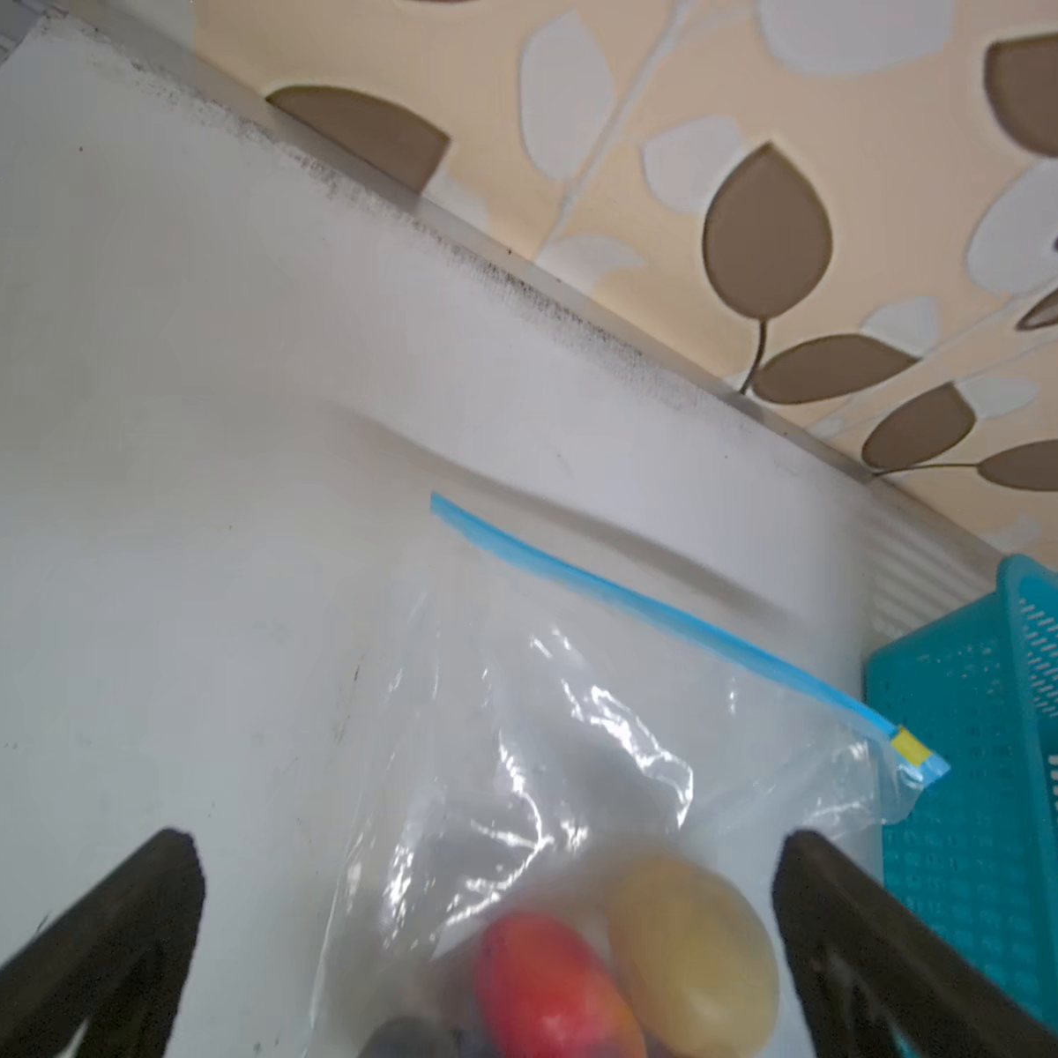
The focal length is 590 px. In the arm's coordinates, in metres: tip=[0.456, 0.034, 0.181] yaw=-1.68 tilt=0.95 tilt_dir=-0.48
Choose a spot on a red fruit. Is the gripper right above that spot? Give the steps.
Red fruit: at (554, 1008)
Going straight down, the gripper lands at: (292, 825)
Offset right in the picture ≈ 0.086 m
Offset up in the picture ≈ -0.054 m
Picture right, in the arm's axes = (cos(yaw), sin(yaw)) = (cos(-1.68), sin(-1.68)) = (-0.109, -0.994)
Picture up, in the arm's axes = (-sin(yaw), cos(yaw)) = (0.994, -0.109)
Move = offset right · picture right + offset up · picture up = 0.086 · (-0.109, -0.994) + (-0.054) · (0.994, -0.109) = (-0.063, -0.080) m
Target = tip + move = (0.456, 0.034) + (-0.063, -0.080) = (0.393, -0.046) m
Length of the move = √((-0.063)² + (-0.080)²) = 0.102 m
Lined up (within 0.02 m)? 0.102 ≥ 0.02, so no
